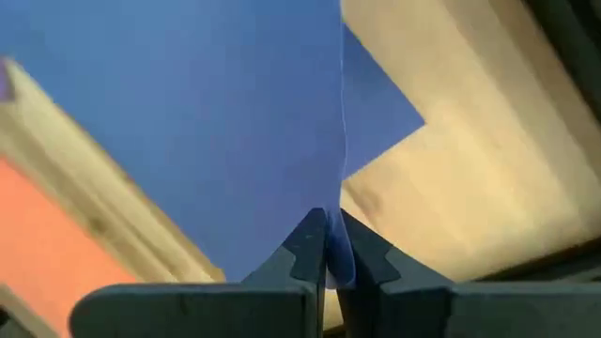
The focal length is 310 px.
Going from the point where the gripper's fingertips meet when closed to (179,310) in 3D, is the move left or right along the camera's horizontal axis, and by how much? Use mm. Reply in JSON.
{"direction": "left", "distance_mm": 24}

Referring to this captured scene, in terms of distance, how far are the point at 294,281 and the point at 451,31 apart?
0.18 meters

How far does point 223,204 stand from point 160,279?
0.14 meters

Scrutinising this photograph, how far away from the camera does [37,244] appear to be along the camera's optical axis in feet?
1.22

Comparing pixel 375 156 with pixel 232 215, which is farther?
pixel 232 215

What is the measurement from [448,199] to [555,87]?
89 mm

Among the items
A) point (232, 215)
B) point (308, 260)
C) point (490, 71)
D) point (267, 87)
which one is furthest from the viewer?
point (232, 215)

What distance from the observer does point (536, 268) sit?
21.3 centimetres

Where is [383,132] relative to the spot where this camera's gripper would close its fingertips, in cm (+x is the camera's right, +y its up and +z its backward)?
(4.5, 4.4, -9.6)

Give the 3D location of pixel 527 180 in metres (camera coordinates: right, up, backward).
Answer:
(0.145, -0.007, -0.193)

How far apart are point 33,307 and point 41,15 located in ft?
1.38

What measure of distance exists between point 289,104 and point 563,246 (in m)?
0.21

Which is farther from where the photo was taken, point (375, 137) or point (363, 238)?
point (375, 137)

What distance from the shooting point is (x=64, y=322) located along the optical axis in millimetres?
431

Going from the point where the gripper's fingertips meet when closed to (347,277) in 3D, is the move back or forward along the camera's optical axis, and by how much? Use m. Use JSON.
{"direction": "back", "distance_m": 0.030}

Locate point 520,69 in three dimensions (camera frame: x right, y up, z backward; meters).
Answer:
(0.124, 0.057, -0.171)

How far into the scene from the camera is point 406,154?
20.7 centimetres

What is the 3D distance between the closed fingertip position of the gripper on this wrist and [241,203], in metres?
0.16

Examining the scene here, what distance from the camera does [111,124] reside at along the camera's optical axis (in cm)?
26.3

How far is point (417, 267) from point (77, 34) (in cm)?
29.4

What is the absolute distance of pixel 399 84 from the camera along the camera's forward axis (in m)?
0.19

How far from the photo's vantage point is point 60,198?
1.058ft

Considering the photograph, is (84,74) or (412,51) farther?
(84,74)

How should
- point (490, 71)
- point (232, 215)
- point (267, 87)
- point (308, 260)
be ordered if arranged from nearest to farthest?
point (308, 260), point (490, 71), point (267, 87), point (232, 215)

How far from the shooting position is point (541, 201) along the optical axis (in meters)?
0.20

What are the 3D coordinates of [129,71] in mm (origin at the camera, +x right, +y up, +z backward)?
(-135, 77, -237)

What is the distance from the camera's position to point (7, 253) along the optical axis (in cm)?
39.8
